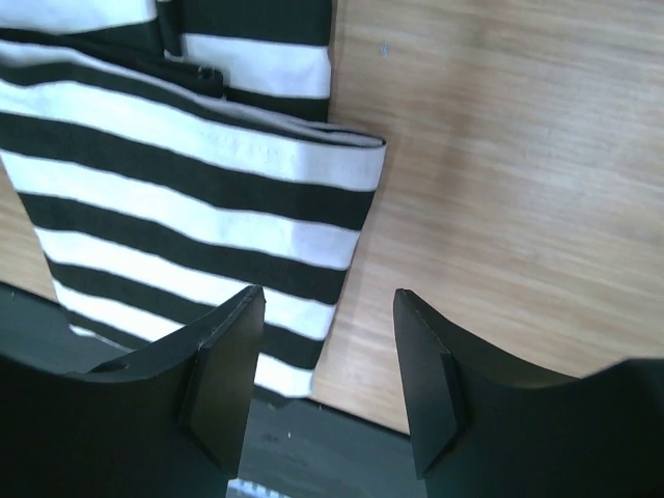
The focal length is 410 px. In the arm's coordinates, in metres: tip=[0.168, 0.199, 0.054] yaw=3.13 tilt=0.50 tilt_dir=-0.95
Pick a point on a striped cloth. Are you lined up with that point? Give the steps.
Striped cloth: at (171, 196)
Going straight down, the gripper lands at: (349, 258)
Gap right in the picture: about -0.078 m
Gap up in the picture: about 0.022 m
Picture right, in the arm's axes = (cos(yaw), sin(yaw)) = (cos(3.13), sin(3.13)) = (-1.000, 0.012)
Picture up, in the arm's axes = (-sin(yaw), cos(yaw)) = (-0.012, -1.000)
Move = gap right * picture right + gap up * picture up = -0.078 * (-1.000, 0.012) + 0.022 * (-0.012, -1.000) = (0.078, -0.023) m
Goal = tip + move = (0.168, 0.199) + (0.078, -0.023) = (0.246, 0.176) m
Length of the move = sqrt(0.078^2 + (-0.023)^2) = 0.081 m
Lined up (within 0.02 m)? 0.081 >= 0.02, so no
